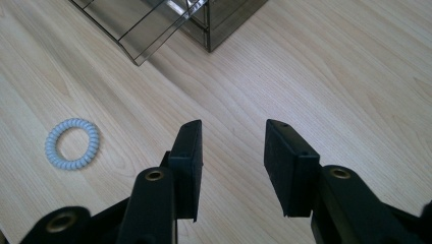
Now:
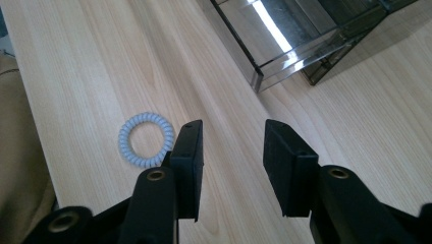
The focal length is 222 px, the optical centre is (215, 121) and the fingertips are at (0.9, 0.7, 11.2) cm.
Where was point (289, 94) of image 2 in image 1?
[192, 64]
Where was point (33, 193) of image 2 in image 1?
out of view
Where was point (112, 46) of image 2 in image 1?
[19, 72]
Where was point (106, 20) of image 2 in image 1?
[7, 51]
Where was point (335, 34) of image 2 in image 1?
out of view
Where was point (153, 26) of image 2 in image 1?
[55, 44]
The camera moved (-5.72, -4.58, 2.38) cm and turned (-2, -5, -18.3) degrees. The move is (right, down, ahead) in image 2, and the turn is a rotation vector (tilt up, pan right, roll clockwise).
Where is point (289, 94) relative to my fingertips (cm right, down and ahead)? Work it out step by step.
Match in image 1: (192, 64)
Lens distortion: small
Without the rotation = (192, 64) rotated by (2, 5, 18.3) degrees = (231, 55)
Parallax in x = 231 - 289 = -58 px
Pixels from centre = 231 - 215 = 16 px
Depth = (focal length · move right - pixels from centre · move ahead) / parallax = (222 · (-5.72) - 16 · 2.38) / (-58) = (-1269.84 - 38.08) / (-58) = -1307.92 / (-58) = 22.6 cm
Right of the camera = (x - centre x) · depth / focal length = (289 - 215) · 22.6 / 222 = 7.5 cm
Down from the camera = (y - centre y) · depth / focal length = (94 - 121) · 22.6 / 222 = -2.7 cm
From the fingertips = (right, down, depth) - fingertips = (7.5, -2.7, 22.6) - (0.9, 0.7, 11.2) = (6.6, -3.4, 11.4) cm
Would closing now pinch that exact spot? no
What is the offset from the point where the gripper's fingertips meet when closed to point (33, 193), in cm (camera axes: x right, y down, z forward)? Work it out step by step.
Match in image 1: out of view, so can't triangulate
Estimated depth ≈ 21.5 cm
Right of the camera ≈ -17.9 cm
Down from the camera ≈ 7.1 cm
From the fingertips = (right, down, depth) - fingertips = (-17.9, 7.1, 21.5) - (0.9, 0.7, 11.2) = (-18.8, 6.4, 10.3) cm
Would closing now pinch that exact spot? no
